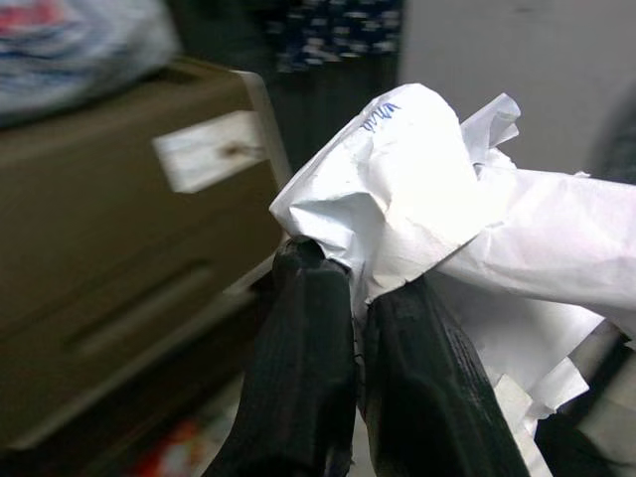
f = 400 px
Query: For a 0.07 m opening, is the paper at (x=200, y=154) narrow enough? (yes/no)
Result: yes
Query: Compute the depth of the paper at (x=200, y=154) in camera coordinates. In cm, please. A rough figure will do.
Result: The depth is 36 cm.
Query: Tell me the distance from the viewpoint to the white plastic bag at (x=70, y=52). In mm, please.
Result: 342 mm.
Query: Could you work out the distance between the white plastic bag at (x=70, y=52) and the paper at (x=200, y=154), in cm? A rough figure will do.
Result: Straight line: 14 cm.
